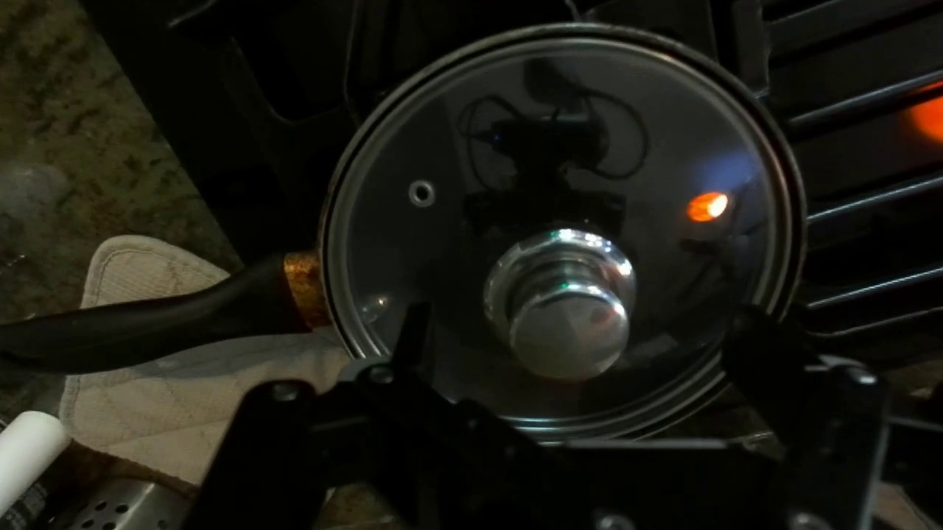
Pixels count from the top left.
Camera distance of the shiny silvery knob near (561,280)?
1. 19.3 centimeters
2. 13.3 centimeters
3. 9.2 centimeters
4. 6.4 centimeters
1
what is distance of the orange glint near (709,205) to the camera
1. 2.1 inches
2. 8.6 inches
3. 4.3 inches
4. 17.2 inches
2
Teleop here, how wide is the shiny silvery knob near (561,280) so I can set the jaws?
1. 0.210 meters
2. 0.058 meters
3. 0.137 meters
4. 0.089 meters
2
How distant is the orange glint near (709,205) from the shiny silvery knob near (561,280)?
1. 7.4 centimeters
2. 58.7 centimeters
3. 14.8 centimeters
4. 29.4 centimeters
1
